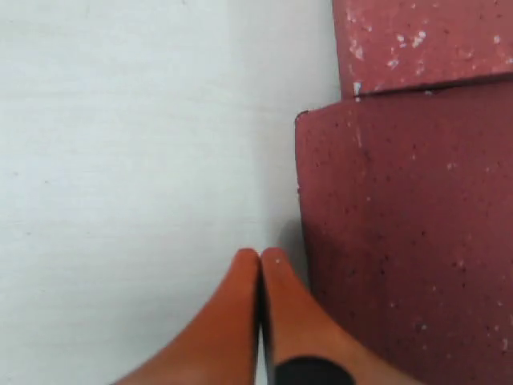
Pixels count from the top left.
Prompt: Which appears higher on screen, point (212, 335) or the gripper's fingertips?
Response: The gripper's fingertips.

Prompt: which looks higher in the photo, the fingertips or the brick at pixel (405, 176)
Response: The brick at pixel (405, 176).

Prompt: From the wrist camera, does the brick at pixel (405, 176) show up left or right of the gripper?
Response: Right.

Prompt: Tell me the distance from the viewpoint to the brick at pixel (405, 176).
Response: 12.0 cm.

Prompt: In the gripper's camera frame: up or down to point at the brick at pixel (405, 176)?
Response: Up.

